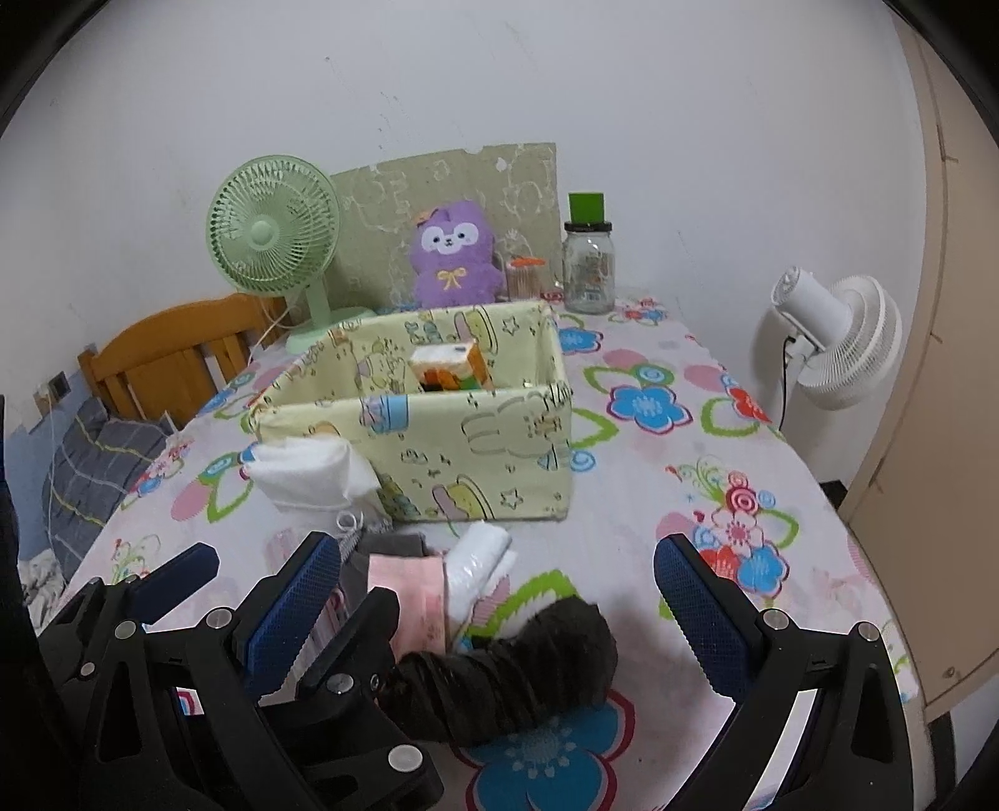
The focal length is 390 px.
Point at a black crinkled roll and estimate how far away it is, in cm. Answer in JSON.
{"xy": [506, 668], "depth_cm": 14.0}
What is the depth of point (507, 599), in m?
0.199
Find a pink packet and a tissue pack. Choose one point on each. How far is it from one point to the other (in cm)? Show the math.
Pink packet: pixel (406, 593), depth ~ 17.4 cm
Tissue pack: pixel (447, 369), depth ~ 28.2 cm
Offset across the image ~ 12.6 cm
Depth offset = 28.2 - 17.4 = 10.8 cm
Distance = sqrt(offset across the image**2 + depth offset**2) = sqrt(12.6**2 + 10.8**2) = 16.6 cm
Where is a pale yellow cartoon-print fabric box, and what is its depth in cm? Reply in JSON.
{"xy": [500, 456], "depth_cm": 21.0}
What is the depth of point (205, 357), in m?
0.738
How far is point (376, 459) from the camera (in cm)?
21.3
